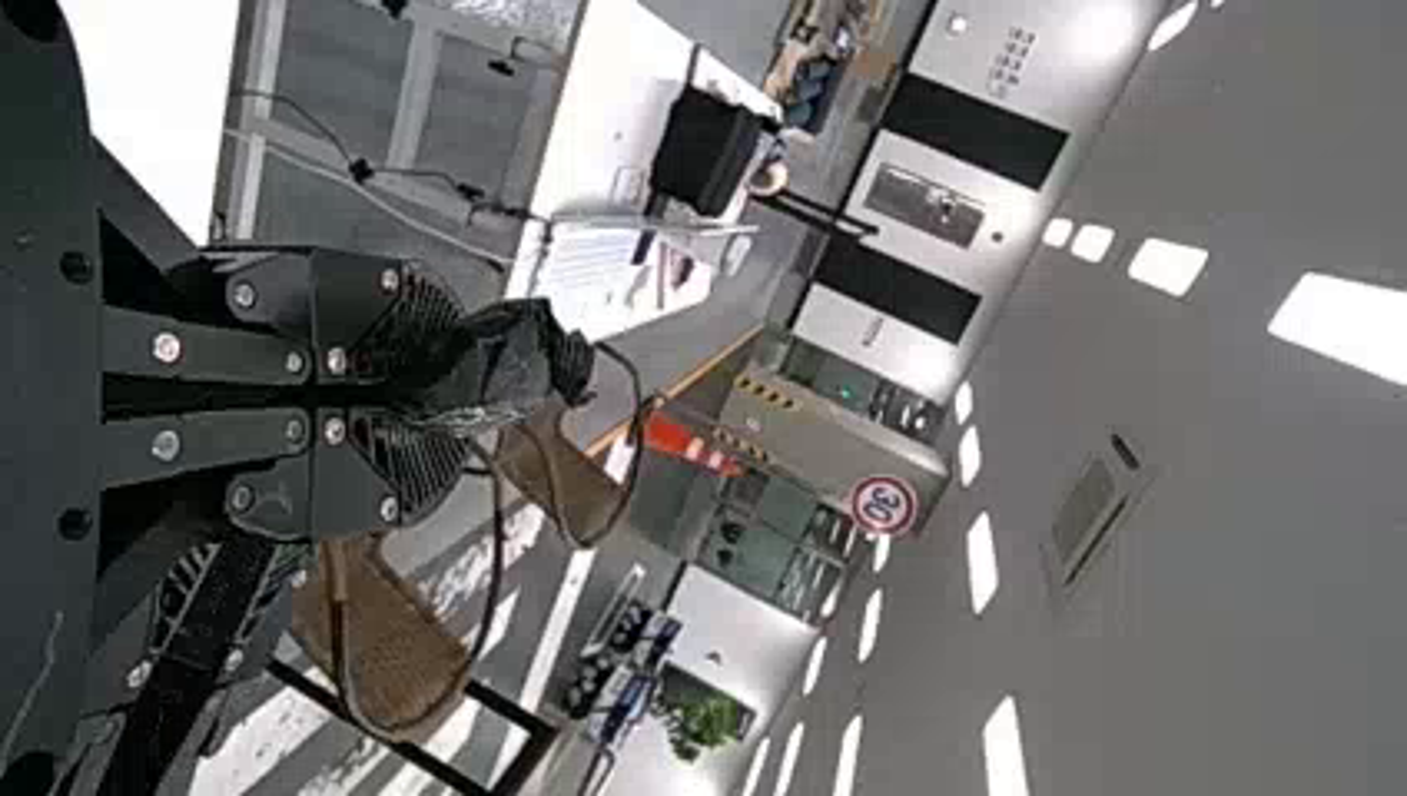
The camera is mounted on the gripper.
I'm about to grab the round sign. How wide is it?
0.44m
